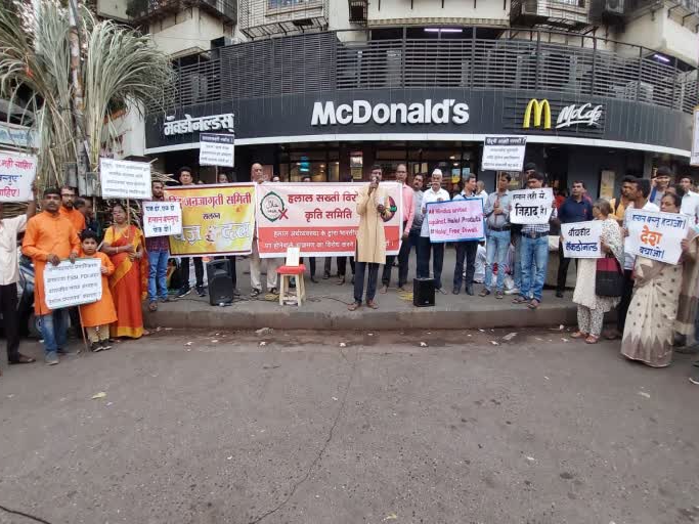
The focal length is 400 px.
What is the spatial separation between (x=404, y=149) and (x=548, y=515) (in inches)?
532

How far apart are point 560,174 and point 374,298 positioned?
487 inches

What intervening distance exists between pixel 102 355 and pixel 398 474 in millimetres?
3964

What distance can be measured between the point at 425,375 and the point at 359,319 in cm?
170

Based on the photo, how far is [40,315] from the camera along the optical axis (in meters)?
4.57

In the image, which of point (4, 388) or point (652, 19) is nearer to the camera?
point (4, 388)

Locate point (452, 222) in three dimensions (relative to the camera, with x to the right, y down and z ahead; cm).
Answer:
(173, -66, 663)

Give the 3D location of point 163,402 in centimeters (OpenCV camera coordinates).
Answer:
(-170, 128, 359)

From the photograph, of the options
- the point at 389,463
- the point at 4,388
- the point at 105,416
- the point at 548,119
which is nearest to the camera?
the point at 389,463

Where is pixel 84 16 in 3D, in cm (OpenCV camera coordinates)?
(-442, -408, 656)

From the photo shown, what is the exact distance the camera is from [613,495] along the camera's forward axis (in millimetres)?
2458

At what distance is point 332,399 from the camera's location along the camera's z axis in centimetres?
363

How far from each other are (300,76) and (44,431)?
12.7 meters

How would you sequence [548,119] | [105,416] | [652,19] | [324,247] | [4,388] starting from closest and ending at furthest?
[105,416] → [4,388] → [324,247] → [548,119] → [652,19]

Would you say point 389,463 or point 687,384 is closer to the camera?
point 389,463

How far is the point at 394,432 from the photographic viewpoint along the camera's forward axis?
3096 millimetres

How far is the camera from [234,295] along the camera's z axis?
6.70 m

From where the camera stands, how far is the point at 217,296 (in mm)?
6100

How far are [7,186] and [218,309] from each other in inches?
115

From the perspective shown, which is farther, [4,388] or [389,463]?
[4,388]

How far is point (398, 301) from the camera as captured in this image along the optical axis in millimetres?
6286

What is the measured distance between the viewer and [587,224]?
17.0 ft

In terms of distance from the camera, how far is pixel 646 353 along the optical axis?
4.42m
